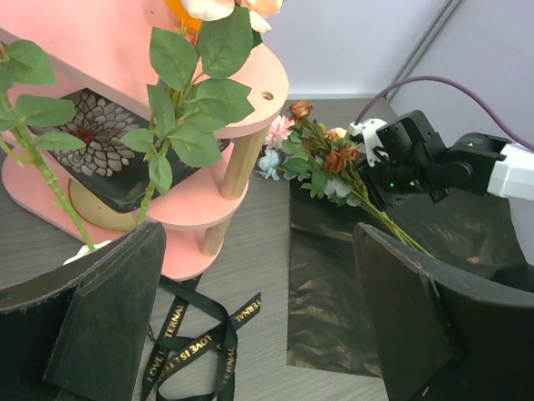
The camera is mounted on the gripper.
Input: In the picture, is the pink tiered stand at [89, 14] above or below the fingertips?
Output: above
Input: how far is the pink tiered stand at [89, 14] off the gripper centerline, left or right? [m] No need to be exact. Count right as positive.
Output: -0.17
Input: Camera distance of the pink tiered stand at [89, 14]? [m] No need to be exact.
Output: 0.35
